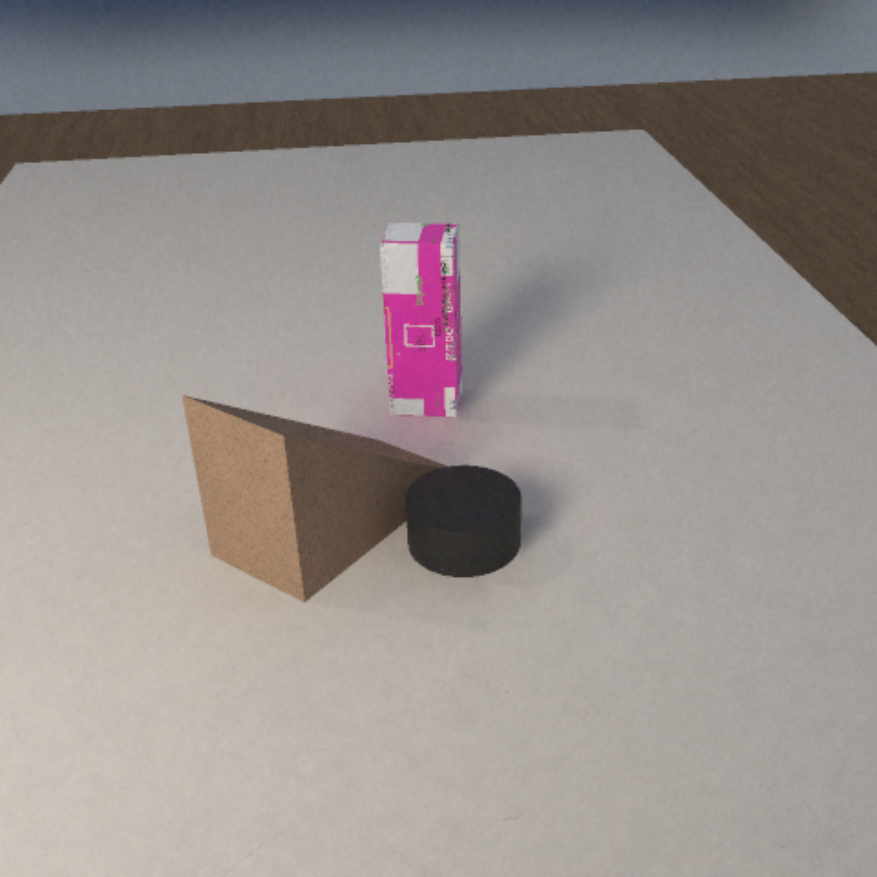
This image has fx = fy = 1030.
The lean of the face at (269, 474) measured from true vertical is 0°.
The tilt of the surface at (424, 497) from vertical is 90°.
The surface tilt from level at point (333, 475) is 90°.
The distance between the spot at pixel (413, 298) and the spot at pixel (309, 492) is 15 centimetres.
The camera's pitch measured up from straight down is 58°.
